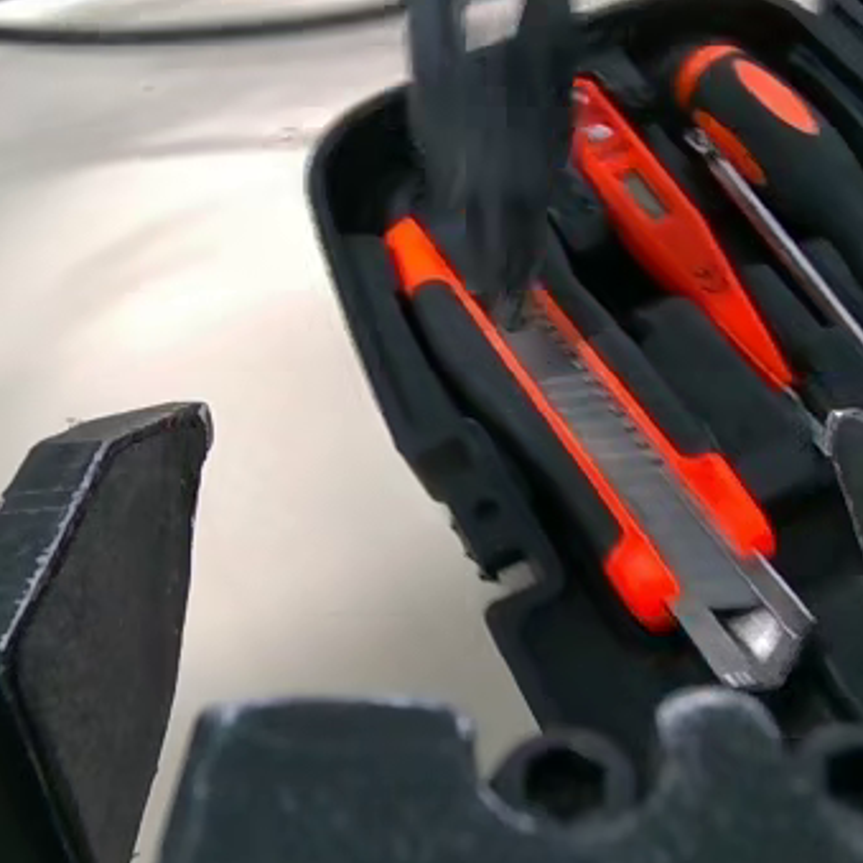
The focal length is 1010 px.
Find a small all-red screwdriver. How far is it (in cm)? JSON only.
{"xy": [678, 235], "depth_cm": 23.0}
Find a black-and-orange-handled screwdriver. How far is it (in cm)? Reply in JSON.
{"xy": [798, 164], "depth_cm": 23.7}
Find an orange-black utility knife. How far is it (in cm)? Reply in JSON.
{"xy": [591, 441], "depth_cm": 19.8}
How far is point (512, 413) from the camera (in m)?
0.204
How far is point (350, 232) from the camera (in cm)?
24.7
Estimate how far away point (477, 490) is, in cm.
19.5
